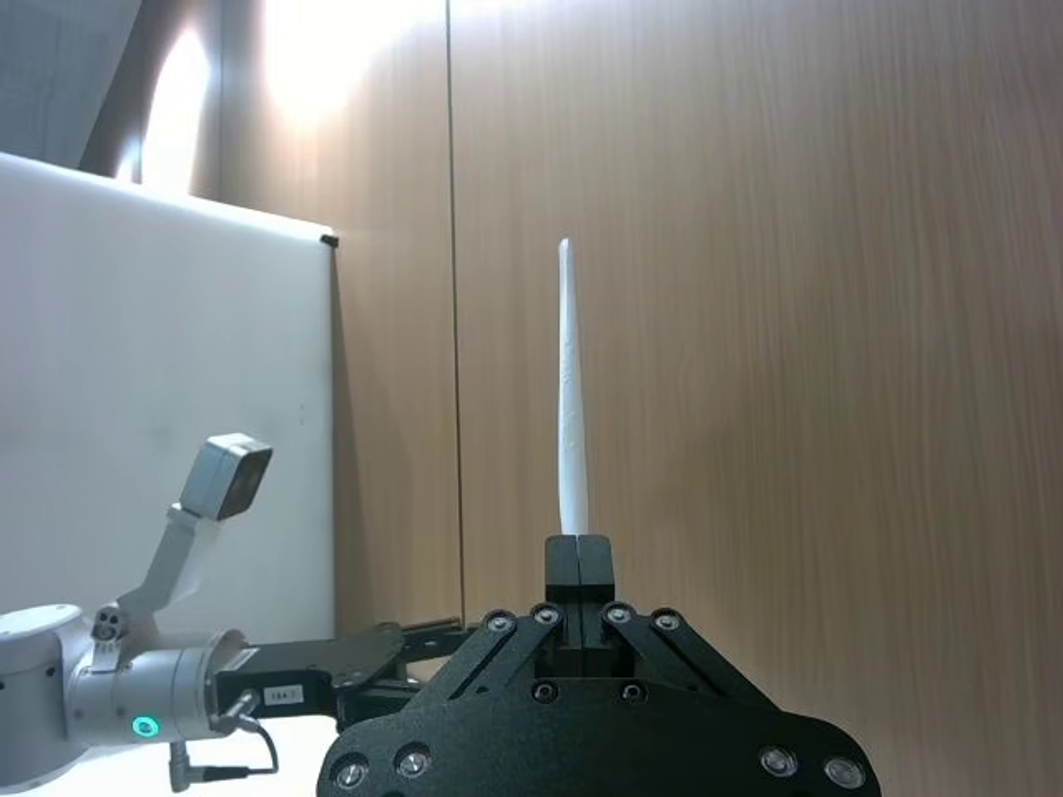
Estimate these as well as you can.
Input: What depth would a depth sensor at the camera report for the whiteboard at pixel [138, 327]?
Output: 91.7 cm.
